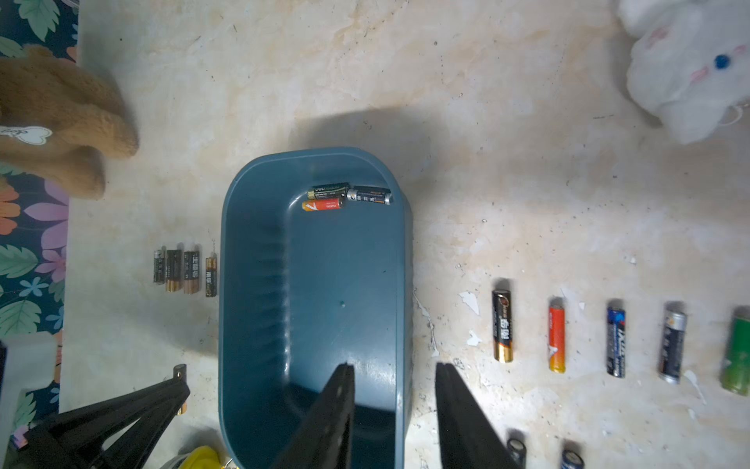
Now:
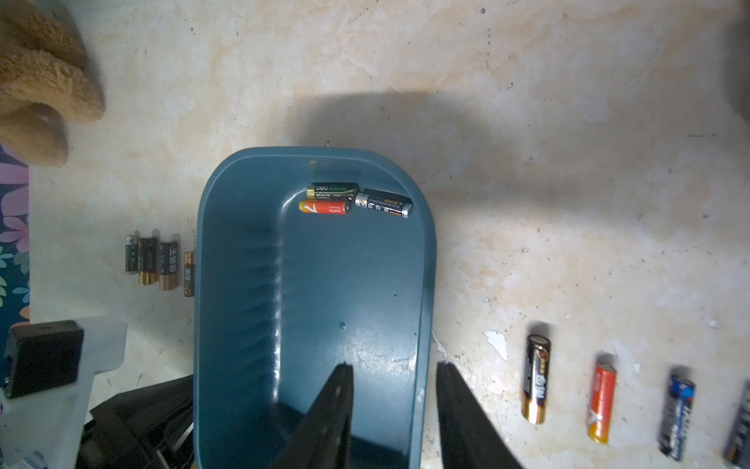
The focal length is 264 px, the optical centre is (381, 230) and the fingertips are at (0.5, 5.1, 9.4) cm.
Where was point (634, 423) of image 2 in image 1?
[586, 353]
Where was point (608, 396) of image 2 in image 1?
[560, 330]
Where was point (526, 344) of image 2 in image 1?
[492, 298]
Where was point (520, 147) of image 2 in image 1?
[472, 141]
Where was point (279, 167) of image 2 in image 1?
[285, 171]
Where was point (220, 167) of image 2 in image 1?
[239, 173]
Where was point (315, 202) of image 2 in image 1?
[314, 201]
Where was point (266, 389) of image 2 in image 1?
[279, 369]
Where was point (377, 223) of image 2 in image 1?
[365, 212]
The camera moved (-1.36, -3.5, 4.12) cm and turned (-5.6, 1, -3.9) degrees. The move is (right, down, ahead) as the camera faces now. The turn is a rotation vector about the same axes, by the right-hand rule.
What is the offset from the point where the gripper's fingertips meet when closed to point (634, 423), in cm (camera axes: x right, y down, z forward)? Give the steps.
Same point in image 1: (586, 353)
Lens distortion: small
With the camera's turn undone = (586, 353) rotated by (5.6, -1, 3.9) degrees = (563, 334)
Disparity in y = 334 - 423 = -89 px
Pixels from centre = 334 - 230 = 104 px
Depth = (focal length * move down - pixels from centre * move ahead) / disparity = (264 * (-3.5) - 104 * 4.12) / (-89) = (-924 - 428.48) / (-89) = -1352.48 / (-89) = 15.2 cm
Right of the camera: about 14.6 cm
Down from the camera: about 10.4 cm
From the fingertips = (right, down, depth) - fingertips = (14.6, 10.4, 15.2) - (0.5, 5.1, 9.4) = (14.1, 5.3, 5.8) cm
Is that point where the fingertips would close? no
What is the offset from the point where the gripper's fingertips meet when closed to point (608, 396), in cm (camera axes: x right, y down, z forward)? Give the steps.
Same point in image 1: (560, 330)
Lens distortion: small
With the camera's turn undone = (560, 330) rotated by (5.6, -1, 3.9) degrees = (542, 312)
Disparity in y = 312 - 396 = -84 px
Pixels from centre = 312 - 230 = 82 px
Depth = (focal length * move down - pixels from centre * move ahead) / disparity = (264 * (-3.5) - 82 * 4.12) / (-84) = (-924 - 337.84) / (-84) = -1261.84 / (-84) = 15.0 cm
Right of the camera: about 12.9 cm
Down from the camera: about 8.9 cm
From the fingertips = (right, down, depth) - fingertips = (12.9, 8.9, 15.0) - (0.5, 5.1, 9.4) = (12.4, 3.8, 5.6) cm
Is that point where the fingertips would close? no
